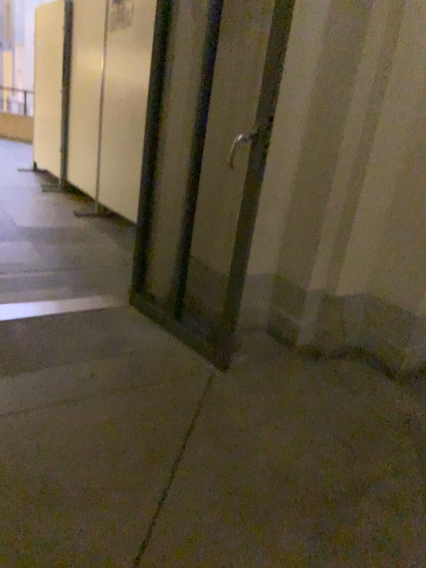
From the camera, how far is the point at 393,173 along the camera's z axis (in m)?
2.22

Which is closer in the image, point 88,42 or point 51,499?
point 51,499

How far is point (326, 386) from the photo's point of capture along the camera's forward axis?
2148 millimetres

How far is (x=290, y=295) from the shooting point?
2.45 metres

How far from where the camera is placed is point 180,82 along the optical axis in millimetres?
2477

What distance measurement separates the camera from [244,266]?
2.05m

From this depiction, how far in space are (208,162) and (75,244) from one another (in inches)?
63.0

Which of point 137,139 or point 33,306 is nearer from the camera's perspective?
point 33,306

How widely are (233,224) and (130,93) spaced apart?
206 centimetres

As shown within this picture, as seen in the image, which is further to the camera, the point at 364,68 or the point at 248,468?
the point at 364,68

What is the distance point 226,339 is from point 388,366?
0.86m

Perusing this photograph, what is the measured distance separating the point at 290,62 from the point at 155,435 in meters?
1.70

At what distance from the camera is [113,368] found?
2047 mm

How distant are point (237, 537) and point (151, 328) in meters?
1.29

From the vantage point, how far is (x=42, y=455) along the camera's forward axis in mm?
1513

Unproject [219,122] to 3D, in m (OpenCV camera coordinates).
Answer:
(0.04, -0.76, 2.33)

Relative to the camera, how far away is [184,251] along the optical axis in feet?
7.79

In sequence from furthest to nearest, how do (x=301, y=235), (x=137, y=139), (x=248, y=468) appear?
(x=137, y=139) > (x=301, y=235) > (x=248, y=468)

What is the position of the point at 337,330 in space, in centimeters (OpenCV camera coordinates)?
(63, 27, 241)

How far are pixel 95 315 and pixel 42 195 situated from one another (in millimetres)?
2923

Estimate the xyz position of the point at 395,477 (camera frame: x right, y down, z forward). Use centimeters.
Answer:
(63, 69, 164)

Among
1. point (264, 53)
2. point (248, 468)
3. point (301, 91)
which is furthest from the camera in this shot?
point (301, 91)

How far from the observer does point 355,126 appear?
6.86ft
